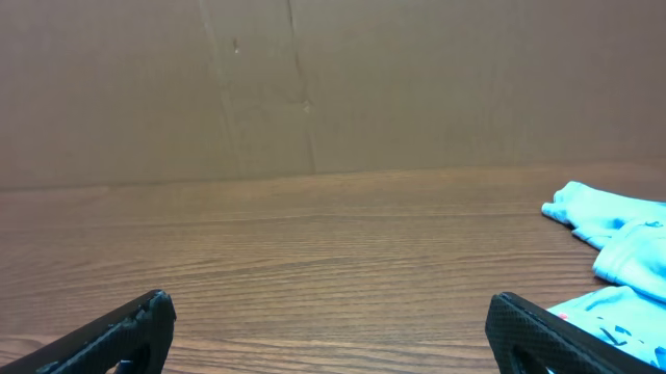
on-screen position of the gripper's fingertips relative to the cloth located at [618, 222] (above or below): below
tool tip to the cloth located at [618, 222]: 43.9cm
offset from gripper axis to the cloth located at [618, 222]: right by 32.9cm, down by 12.7cm
